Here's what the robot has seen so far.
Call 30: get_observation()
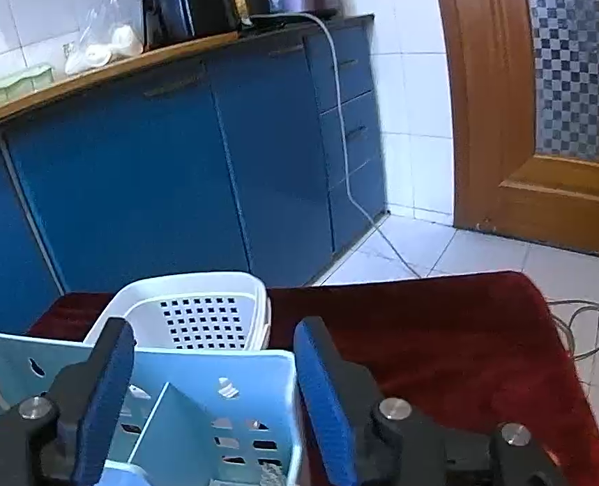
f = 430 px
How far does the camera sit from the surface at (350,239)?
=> 153 centimeters
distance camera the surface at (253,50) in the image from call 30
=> 96 centimeters
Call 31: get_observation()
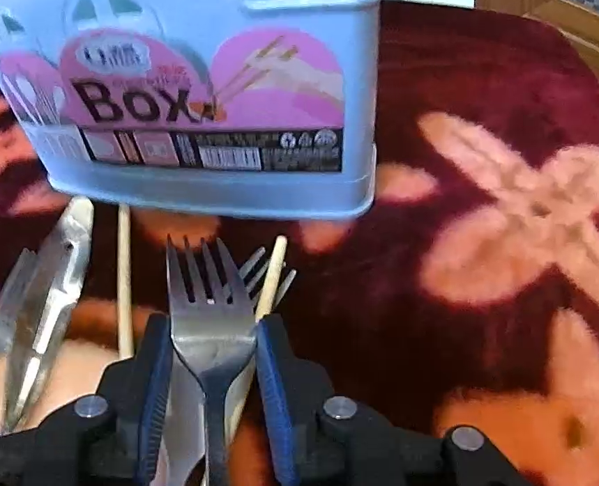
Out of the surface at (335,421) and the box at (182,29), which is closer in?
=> the surface at (335,421)
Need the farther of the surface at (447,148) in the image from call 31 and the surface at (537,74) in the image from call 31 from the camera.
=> the surface at (537,74) in the image from call 31
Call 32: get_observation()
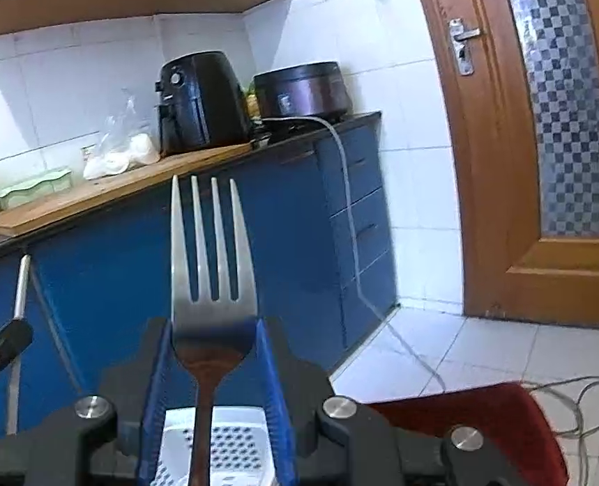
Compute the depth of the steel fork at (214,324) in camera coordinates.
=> 13 centimeters
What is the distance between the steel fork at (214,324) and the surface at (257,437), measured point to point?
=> 28 centimeters
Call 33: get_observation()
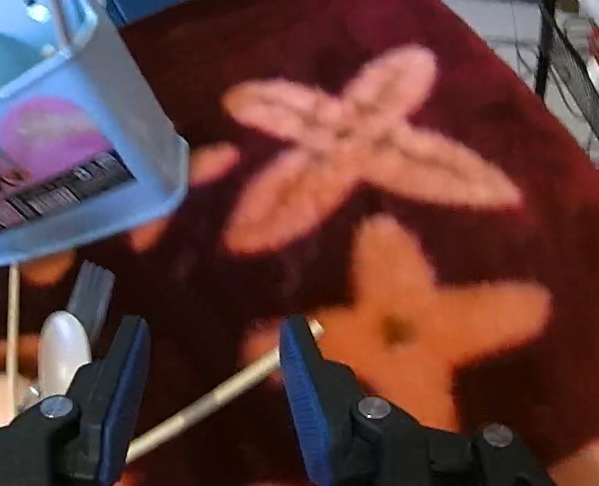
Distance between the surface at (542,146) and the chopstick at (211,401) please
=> 19 centimeters
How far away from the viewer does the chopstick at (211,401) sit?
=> 15 centimeters
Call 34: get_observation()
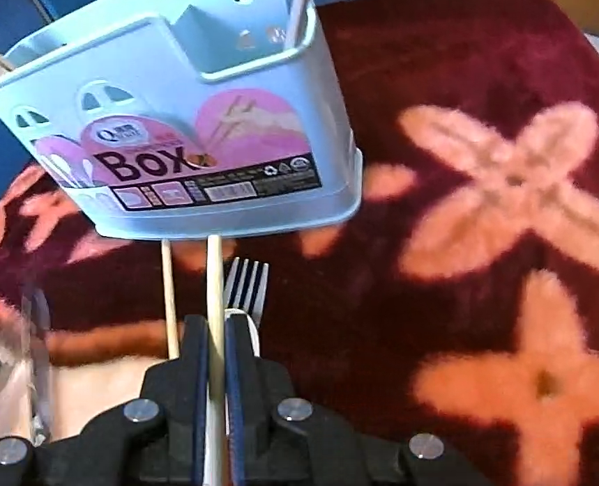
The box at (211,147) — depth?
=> 20 centimeters
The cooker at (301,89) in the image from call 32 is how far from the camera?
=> 133 centimeters
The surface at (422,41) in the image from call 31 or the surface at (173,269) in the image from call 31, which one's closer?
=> the surface at (173,269) in the image from call 31
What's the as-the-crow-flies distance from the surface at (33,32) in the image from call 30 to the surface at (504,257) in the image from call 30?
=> 164 centimeters
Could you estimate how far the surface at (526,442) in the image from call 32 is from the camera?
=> 34 centimeters
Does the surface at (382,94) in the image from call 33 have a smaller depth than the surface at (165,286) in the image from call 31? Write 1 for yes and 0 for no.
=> 0
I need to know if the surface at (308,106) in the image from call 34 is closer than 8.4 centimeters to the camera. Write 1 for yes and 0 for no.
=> 0
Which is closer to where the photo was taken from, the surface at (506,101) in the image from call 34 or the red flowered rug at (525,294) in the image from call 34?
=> the red flowered rug at (525,294) in the image from call 34
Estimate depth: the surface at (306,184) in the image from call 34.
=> 22 centimeters
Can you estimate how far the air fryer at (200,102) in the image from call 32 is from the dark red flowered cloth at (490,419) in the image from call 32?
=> 103 centimeters
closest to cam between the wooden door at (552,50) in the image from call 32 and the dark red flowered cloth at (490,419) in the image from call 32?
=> the dark red flowered cloth
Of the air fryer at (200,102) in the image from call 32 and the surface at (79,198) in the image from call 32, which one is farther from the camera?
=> the air fryer at (200,102) in the image from call 32
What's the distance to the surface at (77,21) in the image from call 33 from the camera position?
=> 17 centimeters
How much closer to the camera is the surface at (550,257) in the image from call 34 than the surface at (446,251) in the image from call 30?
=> 127 centimeters
